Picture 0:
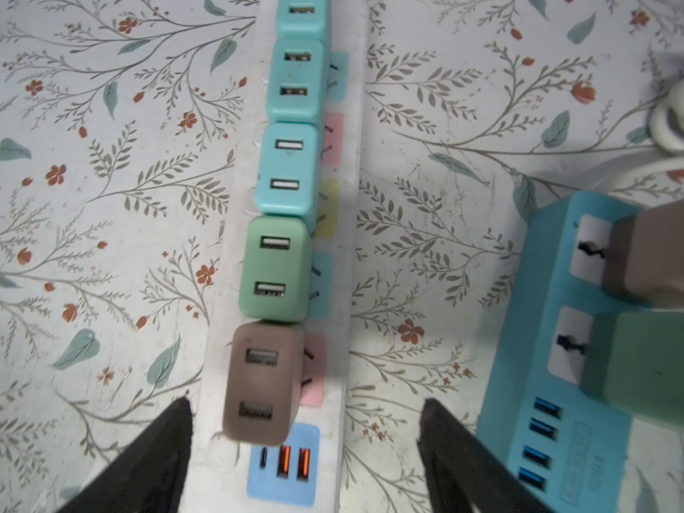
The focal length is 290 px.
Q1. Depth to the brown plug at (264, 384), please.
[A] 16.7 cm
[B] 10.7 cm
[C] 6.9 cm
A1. B

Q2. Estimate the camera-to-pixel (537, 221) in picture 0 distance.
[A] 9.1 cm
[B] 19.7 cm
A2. B

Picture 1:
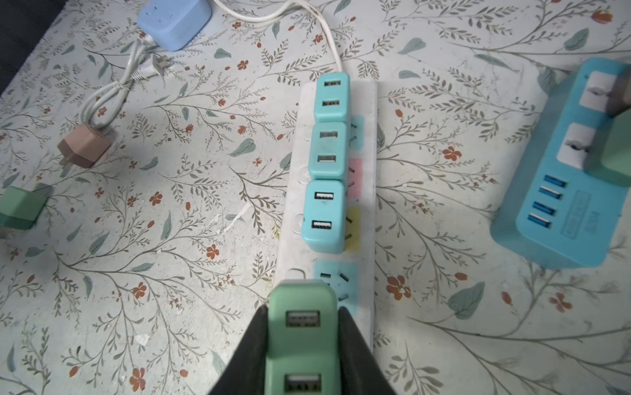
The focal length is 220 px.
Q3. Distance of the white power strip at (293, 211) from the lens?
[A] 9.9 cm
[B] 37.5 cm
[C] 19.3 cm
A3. C

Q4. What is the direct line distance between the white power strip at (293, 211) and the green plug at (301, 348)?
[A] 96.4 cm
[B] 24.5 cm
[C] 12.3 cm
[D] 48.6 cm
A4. C

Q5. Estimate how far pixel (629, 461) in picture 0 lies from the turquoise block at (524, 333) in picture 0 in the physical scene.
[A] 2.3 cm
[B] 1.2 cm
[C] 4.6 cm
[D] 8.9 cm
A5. D

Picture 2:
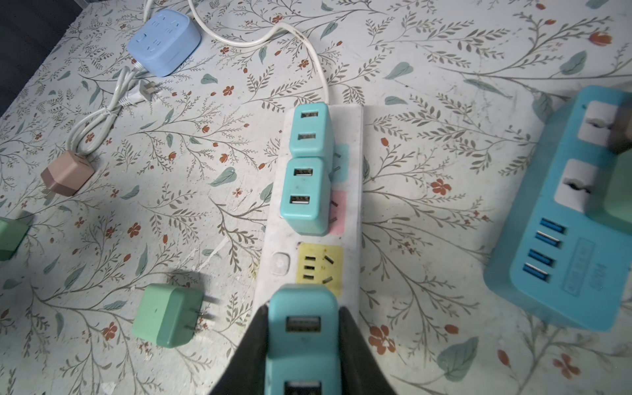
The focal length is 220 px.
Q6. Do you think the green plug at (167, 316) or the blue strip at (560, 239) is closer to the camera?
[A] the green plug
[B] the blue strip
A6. B

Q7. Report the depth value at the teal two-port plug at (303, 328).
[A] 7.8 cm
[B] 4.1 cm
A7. A

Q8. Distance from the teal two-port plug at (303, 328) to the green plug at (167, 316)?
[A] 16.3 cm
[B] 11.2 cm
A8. A

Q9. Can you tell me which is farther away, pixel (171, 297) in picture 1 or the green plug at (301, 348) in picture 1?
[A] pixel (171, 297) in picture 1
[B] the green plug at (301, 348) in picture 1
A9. A

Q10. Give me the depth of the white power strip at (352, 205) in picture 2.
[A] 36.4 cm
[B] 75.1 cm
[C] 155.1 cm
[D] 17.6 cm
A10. D

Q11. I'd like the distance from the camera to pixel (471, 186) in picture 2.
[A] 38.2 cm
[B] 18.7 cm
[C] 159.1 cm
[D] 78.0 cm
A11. B

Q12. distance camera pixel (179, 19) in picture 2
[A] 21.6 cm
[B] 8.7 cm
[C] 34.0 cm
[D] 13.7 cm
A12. C

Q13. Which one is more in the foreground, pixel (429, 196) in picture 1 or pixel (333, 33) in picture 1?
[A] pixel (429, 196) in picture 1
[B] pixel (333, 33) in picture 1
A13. A

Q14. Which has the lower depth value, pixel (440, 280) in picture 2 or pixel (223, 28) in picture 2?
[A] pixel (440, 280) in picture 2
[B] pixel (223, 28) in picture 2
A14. A

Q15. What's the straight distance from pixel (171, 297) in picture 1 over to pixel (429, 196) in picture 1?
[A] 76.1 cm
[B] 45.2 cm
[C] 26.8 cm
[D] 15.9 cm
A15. C

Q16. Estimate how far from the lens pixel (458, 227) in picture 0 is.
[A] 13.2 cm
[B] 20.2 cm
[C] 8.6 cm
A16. B

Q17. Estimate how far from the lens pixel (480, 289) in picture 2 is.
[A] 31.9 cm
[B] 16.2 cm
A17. B

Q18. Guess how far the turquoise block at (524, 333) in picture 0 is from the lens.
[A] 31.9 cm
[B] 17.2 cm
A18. B

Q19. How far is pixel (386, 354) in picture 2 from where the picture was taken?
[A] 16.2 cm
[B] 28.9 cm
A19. A

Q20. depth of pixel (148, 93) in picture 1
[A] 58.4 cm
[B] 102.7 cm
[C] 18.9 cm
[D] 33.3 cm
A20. D

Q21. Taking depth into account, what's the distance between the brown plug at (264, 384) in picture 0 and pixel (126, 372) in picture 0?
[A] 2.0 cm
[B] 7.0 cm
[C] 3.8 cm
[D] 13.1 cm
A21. D

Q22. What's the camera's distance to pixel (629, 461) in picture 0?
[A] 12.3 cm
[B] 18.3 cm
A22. B

